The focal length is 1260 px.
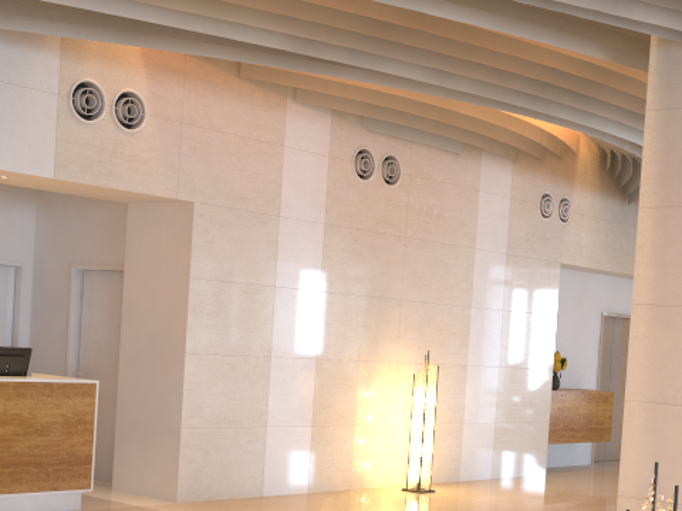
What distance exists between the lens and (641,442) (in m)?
7.88

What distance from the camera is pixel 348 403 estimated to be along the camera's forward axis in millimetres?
12507

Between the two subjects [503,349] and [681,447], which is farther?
[503,349]

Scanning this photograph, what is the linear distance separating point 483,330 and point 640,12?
7.09 metres

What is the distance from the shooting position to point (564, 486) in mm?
13958

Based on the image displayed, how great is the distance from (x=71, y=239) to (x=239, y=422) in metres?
2.59

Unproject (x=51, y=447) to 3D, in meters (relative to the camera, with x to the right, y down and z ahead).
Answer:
(-2.26, 1.51, 10.01)

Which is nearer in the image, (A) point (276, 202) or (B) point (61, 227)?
(A) point (276, 202)

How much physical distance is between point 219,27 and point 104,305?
4.29 meters

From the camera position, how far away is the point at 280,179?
11.8 m

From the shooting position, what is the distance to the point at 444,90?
10257mm

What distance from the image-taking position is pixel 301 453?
12034mm

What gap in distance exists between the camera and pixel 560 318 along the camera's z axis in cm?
1622

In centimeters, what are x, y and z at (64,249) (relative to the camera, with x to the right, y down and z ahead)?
(-267, -4, 1263)

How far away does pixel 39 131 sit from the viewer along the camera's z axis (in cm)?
997

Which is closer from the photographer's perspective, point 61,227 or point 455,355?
point 61,227

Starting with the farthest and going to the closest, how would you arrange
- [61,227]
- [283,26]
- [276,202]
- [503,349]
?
[503,349], [61,227], [276,202], [283,26]

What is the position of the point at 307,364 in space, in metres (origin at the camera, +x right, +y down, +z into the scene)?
(-0.32, 1.04, 12.08)

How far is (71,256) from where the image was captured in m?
12.5

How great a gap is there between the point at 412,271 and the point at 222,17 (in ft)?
16.7

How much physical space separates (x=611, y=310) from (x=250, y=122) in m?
7.44

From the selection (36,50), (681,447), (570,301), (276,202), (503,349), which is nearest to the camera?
(681,447)

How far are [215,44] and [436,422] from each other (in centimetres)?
559
